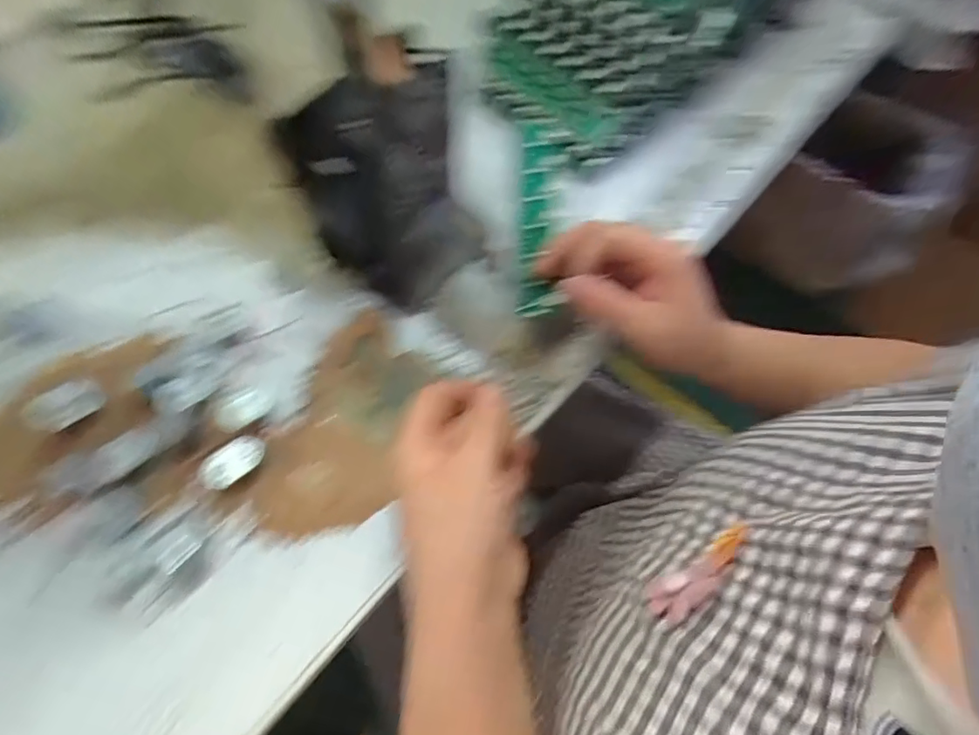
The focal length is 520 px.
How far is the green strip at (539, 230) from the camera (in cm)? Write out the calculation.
Edges: (542, 129), (538, 316)
Physical span ≈ 12.2 cm
Apparent span = √((542 − 538)² + (316 − 129)²) = 187 px
Distance = focal length × physical span / apparent span = 520 × 12.2 / 187 = 33.9 cm
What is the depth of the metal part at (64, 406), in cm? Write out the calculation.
Edges: (27, 423), (100, 386)
Physical span ≈ 5.0 cm
Apparent span = √((100 − 27)² + (423 − 386)²) = 82 px
Distance = focal length × physical span / apparent span = 520 × 5.0 / 82 = 31.7 cm
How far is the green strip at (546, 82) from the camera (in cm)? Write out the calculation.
Edges: (491, 38), (615, 133)
Physical span ≈ 12.7 cm
Apparent span = √((615 − 491)² + (133 − 38)²) = 156 px
Distance = focal length × physical span / apparent span = 520 × 12.7 / 156 = 42.3 cm
